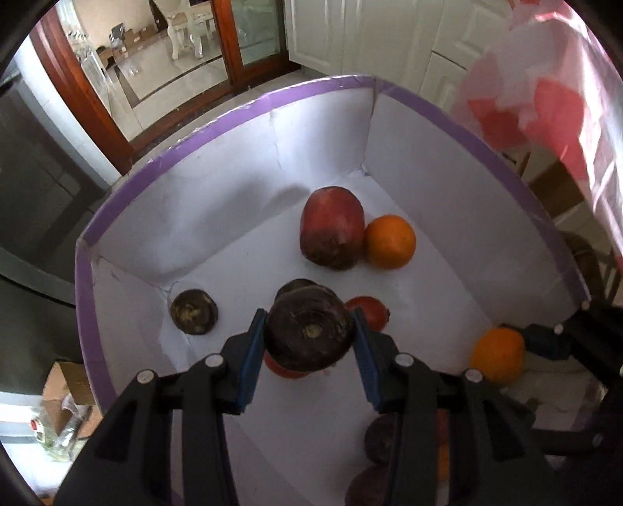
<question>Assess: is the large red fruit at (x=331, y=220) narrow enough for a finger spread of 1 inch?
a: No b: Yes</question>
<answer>a</answer>
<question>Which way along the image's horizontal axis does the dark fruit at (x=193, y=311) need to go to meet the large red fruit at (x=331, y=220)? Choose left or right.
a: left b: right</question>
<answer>b</answer>
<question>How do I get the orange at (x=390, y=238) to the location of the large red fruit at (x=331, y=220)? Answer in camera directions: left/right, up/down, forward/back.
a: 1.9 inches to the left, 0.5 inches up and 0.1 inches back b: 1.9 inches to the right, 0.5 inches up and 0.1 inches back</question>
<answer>a</answer>
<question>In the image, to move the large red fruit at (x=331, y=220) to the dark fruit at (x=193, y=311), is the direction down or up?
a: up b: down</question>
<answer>b</answer>
